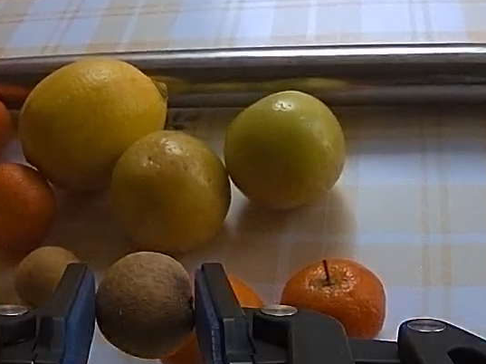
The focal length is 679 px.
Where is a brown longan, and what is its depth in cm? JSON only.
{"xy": [144, 302], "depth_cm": 12.9}
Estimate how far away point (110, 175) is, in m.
0.281
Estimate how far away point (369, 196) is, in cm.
26.4
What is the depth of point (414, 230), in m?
0.246
